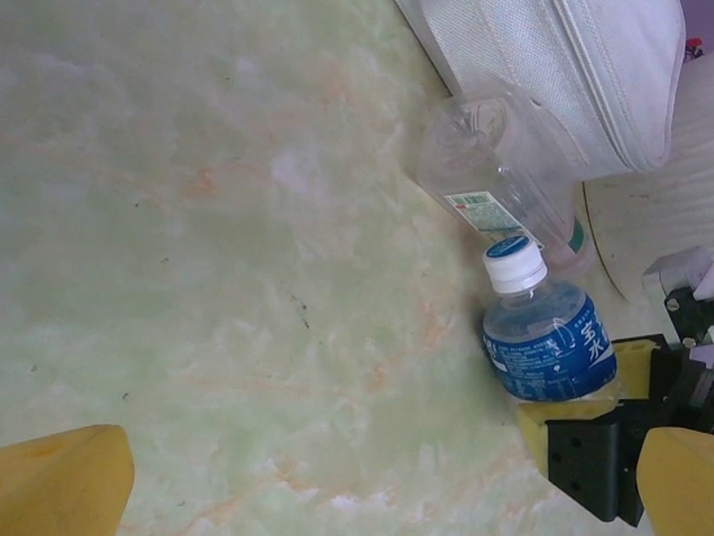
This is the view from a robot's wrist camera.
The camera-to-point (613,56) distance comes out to 26.2cm.
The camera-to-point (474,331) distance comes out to 31.1cm.
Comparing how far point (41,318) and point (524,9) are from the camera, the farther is point (524,9).
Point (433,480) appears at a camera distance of 27.0cm.
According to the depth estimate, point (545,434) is 27.2cm from the camera.
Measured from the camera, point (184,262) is 19.0cm away.
